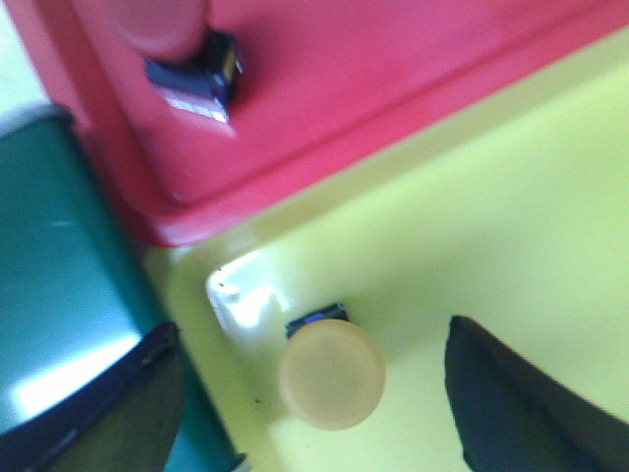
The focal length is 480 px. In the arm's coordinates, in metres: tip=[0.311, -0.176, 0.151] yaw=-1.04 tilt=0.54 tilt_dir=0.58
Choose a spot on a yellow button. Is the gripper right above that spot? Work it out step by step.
Yellow button: pixel (330, 363)
Spot straight below the gripper: (327, 342)
Error right in the picture ≈ 0.000 m
Error up in the picture ≈ -0.007 m
Picture right, in the arm's axes = (cos(yaw), sin(yaw)) = (cos(-1.04), sin(-1.04)) = (0.506, -0.862)
Picture up, in the arm's axes = (-sin(yaw), cos(yaw)) = (0.862, 0.506)
Move = error right × picture right + error up × picture up = 0.000 × (0.506, -0.862) + (-0.007) × (0.862, 0.506) = (-0.006, -0.004) m
Goal = tip + move = (0.311, -0.176) + (-0.006, -0.004) = (0.305, -0.180) m
Length of the move = √((-0.006)² + (-0.004)²) = 0.007 m
Lined up (within 0.02 m)? 0.007 < 0.02, so yes
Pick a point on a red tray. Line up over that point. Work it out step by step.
Red tray: pixel (348, 76)
Spot straight below the gripper: (327, 342)
Error right in the picture ≈ 0.013 m
Error up in the picture ≈ 0.135 m
Picture right, in the arm's axes = (cos(yaw), sin(yaw)) = (cos(-1.04), sin(-1.04)) = (0.506, -0.862)
Picture up, in the arm's axes = (-sin(yaw), cos(yaw)) = (0.862, 0.506)
Move = error right × picture right + error up × picture up = 0.013 × (0.506, -0.862) + 0.135 × (0.862, 0.506) = (0.123, 0.057) m
Goal = tip + move = (0.311, -0.176) + (0.123, 0.057) = (0.434, -0.119) m
Length of the move = √(0.123² + 0.057²) = 0.136 m
Lined up before the move (within 0.02 m)? 0.136 ≥ 0.02, so no
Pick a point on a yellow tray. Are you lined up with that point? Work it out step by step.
Yellow tray: pixel (489, 218)
Spot straight below the gripper: (327, 342)
Error right in the picture ≈ 0.085 m
Error up in the picture ≈ 0.057 m
Picture right, in the arm's axes = (cos(yaw), sin(yaw)) = (cos(-1.04), sin(-1.04)) = (0.506, -0.862)
Picture up, in the arm's axes = (-sin(yaw), cos(yaw)) = (0.862, 0.506)
Move = error right × picture right + error up × picture up = 0.085 × (0.506, -0.862) + 0.057 × (0.862, 0.506) = (0.092, -0.044) m
Goal = tip + move = (0.311, -0.176) + (0.092, -0.044) = (0.403, -0.220) m
Length of the move = √(0.092² + (-0.044)²) = 0.102 m
Lined up (within 0.02 m)? 0.102 ≥ 0.02, so no
